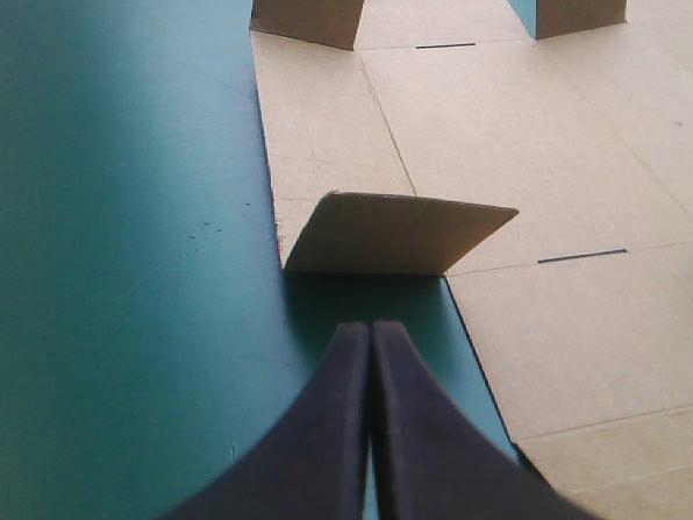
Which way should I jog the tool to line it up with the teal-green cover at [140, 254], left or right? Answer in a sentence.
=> To center on the teal-green cover at [140, 254], the arm must translate left.
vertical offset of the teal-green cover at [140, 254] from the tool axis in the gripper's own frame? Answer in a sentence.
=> The gripper's vertical error to the teal-green cover at [140, 254], expressed in its own frame, is 6.9cm down.
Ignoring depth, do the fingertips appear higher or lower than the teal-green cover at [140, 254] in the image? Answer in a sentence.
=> The fingertips are lower in the image.
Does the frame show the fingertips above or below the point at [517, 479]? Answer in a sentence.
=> The fingertips appear above the point at [517, 479] in the frame.
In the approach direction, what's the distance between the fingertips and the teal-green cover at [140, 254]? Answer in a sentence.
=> Ignoring sideways offset, the teal-green cover at [140, 254] is ahead of the fingertips along the gripper's pointing direction by 20.3cm.
